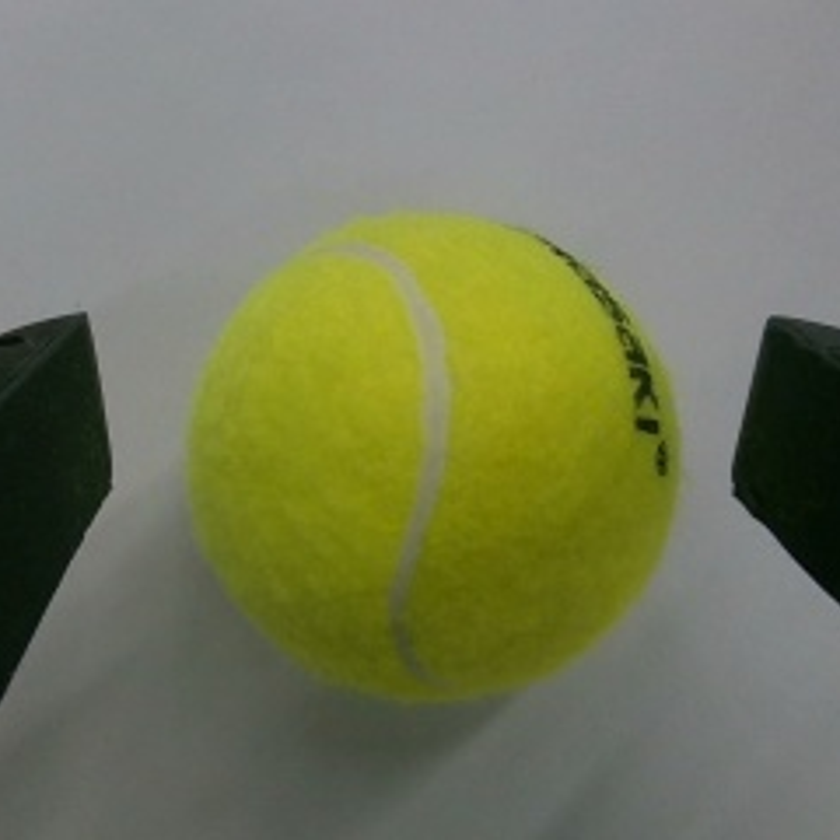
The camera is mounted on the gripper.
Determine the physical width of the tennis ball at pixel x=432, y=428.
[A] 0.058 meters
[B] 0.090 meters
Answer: [A]
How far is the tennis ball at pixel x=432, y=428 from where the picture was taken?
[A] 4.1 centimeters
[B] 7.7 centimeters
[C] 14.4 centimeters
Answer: [B]
